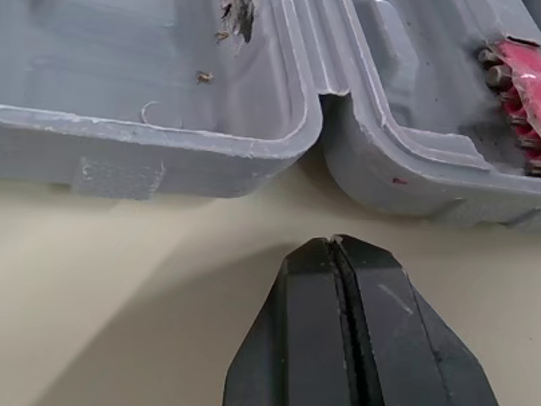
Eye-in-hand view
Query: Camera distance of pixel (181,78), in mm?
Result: 113 mm.
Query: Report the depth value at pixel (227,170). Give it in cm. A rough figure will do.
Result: 9 cm.
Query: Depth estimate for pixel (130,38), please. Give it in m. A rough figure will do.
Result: 0.11 m.
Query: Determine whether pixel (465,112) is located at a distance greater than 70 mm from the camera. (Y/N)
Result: Y.
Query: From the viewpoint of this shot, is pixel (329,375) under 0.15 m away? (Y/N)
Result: Y.
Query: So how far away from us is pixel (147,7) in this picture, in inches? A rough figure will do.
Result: 5 in.
